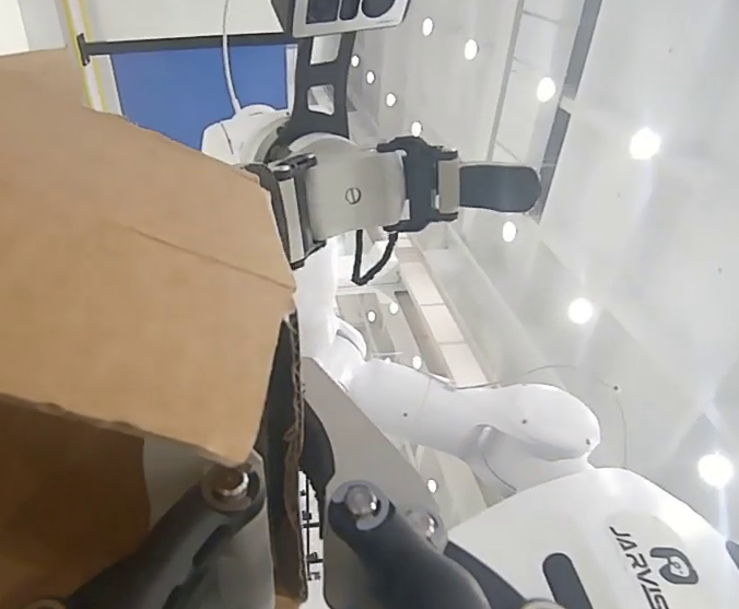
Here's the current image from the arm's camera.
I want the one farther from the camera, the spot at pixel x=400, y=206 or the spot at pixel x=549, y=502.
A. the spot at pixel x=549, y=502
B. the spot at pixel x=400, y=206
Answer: A. the spot at pixel x=549, y=502
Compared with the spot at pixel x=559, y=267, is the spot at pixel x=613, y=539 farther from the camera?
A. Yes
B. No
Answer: B. No
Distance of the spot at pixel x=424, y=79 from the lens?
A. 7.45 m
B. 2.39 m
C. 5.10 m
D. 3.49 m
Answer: A. 7.45 m
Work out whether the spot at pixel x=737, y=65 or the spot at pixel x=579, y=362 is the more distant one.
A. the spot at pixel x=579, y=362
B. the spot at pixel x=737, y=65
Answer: A. the spot at pixel x=579, y=362
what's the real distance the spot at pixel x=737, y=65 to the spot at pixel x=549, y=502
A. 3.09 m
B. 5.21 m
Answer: B. 5.21 m
